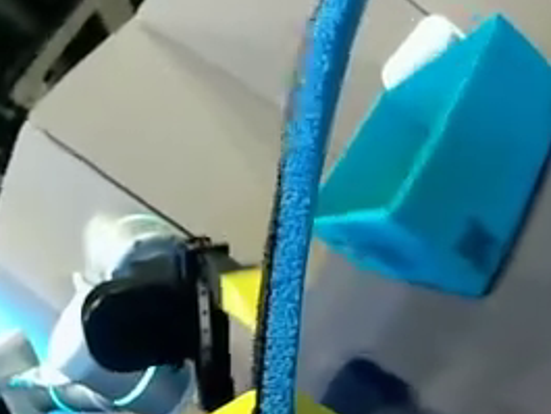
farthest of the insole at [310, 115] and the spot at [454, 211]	the spot at [454, 211]
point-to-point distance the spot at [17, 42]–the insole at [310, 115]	608.9 cm
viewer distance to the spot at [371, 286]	68.4 cm
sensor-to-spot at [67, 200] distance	166.8 cm
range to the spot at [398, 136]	79.2 cm
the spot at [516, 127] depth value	43.1 cm
